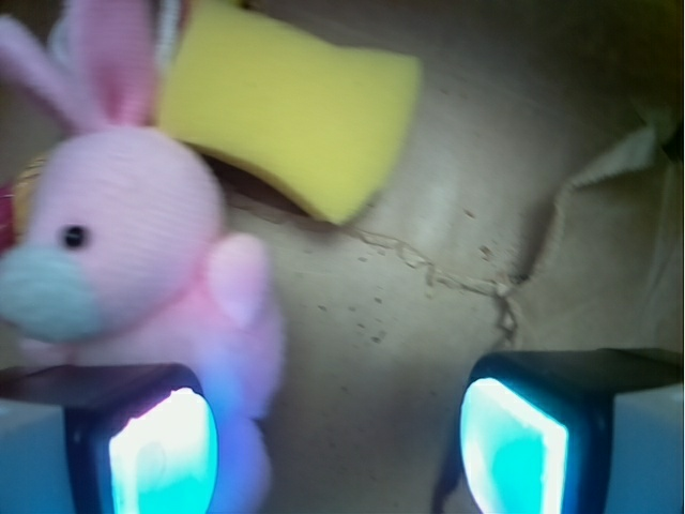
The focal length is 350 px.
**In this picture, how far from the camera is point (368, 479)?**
Approx. 10.1 cm

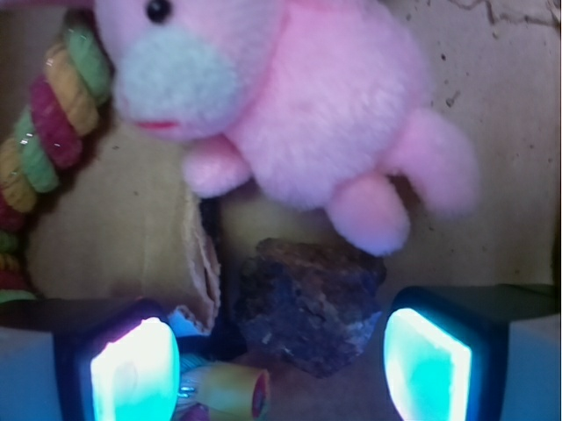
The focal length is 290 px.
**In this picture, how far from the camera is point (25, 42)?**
Approx. 8.1 cm

